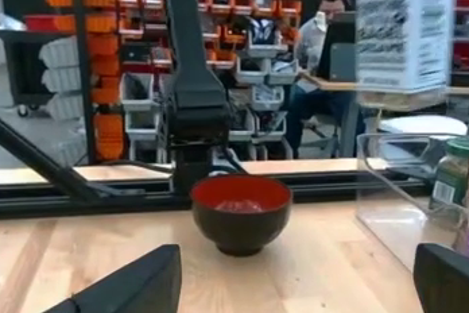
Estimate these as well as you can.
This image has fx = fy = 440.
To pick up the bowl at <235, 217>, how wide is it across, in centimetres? 10.2 centimetres
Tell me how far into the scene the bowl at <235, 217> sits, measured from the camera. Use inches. 17.5 inches
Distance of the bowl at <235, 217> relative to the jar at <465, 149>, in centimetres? 27.6 centimetres
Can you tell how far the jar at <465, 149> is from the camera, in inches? 19.5 inches
